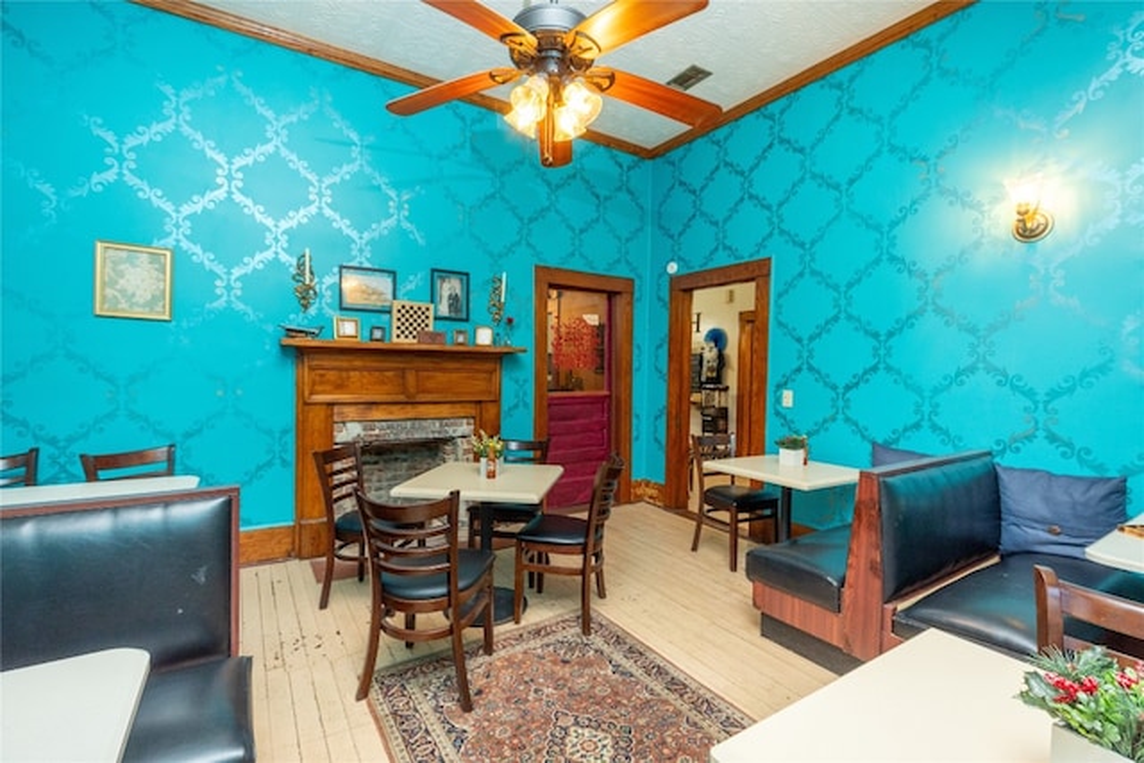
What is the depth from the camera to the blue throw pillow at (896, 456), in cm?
324.2
